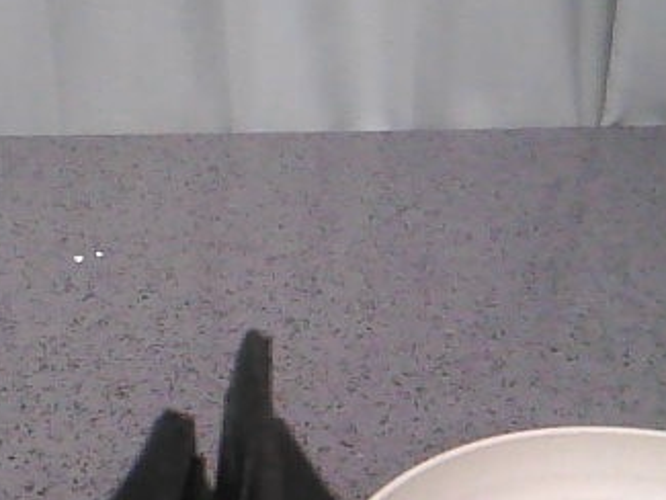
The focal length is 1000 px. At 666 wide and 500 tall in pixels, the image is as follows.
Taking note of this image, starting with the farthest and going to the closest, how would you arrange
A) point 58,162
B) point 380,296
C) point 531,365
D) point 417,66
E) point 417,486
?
1. point 417,66
2. point 58,162
3. point 380,296
4. point 531,365
5. point 417,486

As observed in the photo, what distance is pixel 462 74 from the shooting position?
2.341 ft

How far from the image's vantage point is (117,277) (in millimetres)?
535

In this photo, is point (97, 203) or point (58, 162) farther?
point (58, 162)

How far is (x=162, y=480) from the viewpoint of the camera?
102 millimetres

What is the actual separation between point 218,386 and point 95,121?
12.64 inches

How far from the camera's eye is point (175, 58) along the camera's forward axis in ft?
2.266

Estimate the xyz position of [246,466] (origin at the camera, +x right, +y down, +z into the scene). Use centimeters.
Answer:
(-0.9, 2.3, 10.8)

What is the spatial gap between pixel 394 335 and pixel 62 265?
0.189 meters

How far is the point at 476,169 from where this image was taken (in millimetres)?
665

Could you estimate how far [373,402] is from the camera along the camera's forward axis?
445mm

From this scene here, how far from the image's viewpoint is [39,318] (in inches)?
19.56

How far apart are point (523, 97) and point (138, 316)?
1.151 ft

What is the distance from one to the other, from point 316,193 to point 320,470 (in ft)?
0.844

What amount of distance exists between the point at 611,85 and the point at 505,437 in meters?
0.411

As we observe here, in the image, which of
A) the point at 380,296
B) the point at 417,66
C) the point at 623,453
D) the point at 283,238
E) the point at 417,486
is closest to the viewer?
the point at 417,486

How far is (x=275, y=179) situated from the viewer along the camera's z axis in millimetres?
648

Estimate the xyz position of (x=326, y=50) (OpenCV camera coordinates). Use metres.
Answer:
(-0.005, -0.138, 0.697)

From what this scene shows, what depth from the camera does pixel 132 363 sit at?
465 mm

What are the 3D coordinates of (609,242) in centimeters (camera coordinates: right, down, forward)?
(15.3, -0.4, 58.0)

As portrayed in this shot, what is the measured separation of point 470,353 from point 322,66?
0.960 ft

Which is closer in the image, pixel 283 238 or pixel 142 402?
pixel 142 402
